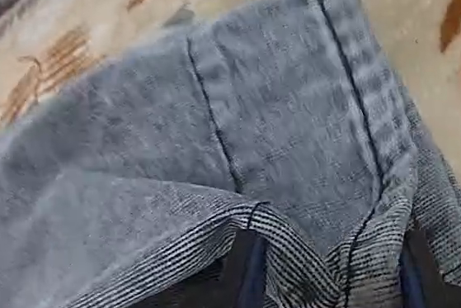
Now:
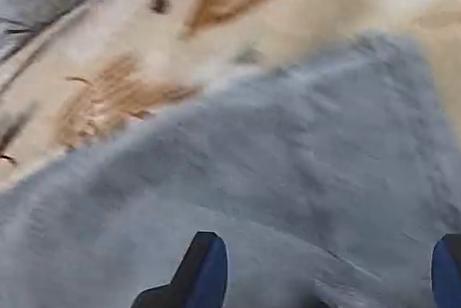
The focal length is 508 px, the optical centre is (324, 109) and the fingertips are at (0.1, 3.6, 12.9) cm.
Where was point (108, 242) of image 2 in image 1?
[26, 223]
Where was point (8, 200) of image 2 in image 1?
out of view
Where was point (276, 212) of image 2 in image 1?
[186, 177]
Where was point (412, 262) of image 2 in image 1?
[338, 232]
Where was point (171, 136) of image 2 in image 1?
[83, 99]
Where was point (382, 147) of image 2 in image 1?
[301, 93]
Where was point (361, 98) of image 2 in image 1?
[279, 36]
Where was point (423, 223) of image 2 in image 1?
[350, 183]
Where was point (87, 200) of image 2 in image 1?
[4, 177]
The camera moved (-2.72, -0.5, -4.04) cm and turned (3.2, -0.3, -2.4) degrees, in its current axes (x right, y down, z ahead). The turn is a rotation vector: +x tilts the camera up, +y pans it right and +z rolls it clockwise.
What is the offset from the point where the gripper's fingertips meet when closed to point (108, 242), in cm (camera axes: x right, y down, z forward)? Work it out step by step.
Match in image 1: (26, 223)
Lens distortion: too large to triangulate
Depth: about 23.3 cm
Right of the camera: about -10.9 cm
Down from the camera: about 6.7 cm
From the fingertips = (right, down, depth) - fingertips = (-10.9, 6.7, 23.3) - (0.1, 3.6, 12.9) = (-11.0, 3.1, 10.4) cm
Between the fingers? no
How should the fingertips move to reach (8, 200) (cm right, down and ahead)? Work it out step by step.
Match in image 1: out of view, so can't triangulate
Depth: about 28.2 cm
Right of the camera: about -20.7 cm
Down from the camera: about 5.9 cm
From the fingertips = (right, down, depth) - fingertips = (-20.7, 5.9, 28.2) - (0.1, 3.6, 12.9) = (-20.8, 2.3, 15.3) cm
Between the fingers? no
